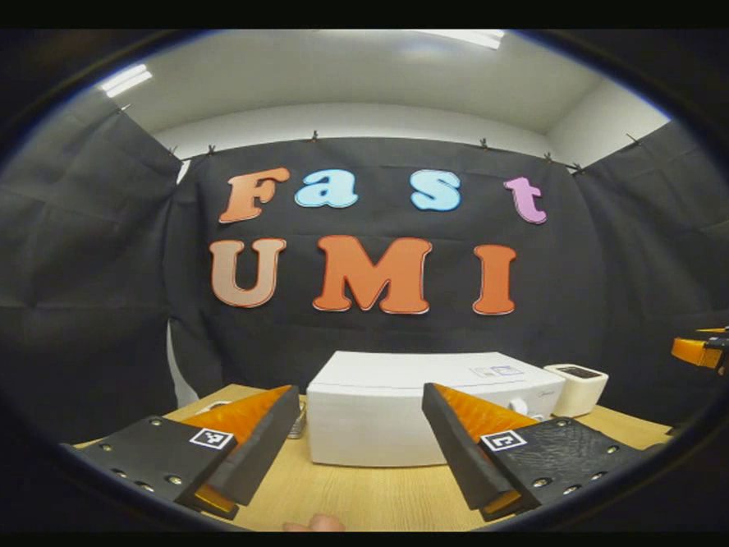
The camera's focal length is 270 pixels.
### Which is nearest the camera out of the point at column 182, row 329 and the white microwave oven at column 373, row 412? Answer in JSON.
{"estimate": "white microwave oven at column 373, row 412"}

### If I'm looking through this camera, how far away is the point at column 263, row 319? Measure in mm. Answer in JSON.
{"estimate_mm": 822}

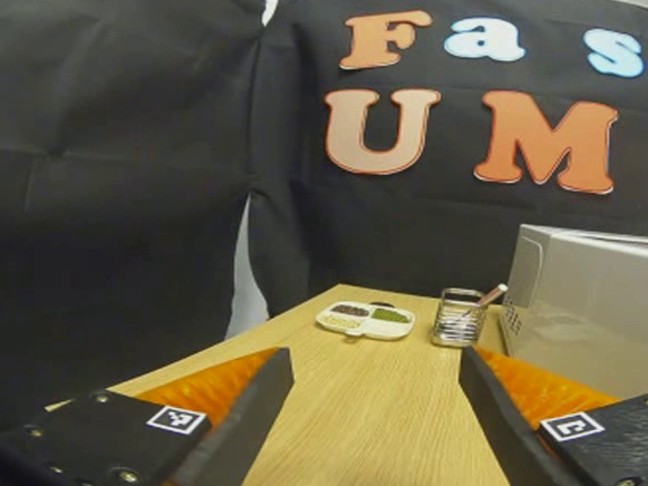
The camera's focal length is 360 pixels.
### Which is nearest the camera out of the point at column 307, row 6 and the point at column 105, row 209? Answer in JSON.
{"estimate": "point at column 105, row 209"}

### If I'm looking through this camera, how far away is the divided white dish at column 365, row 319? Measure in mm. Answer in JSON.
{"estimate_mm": 637}

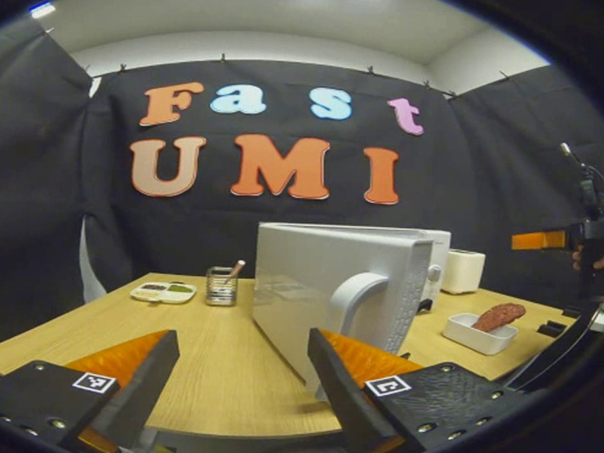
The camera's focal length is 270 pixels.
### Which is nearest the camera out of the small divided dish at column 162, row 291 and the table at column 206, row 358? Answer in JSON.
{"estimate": "table"}

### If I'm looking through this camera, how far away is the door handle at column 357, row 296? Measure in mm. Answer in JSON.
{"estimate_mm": 205}

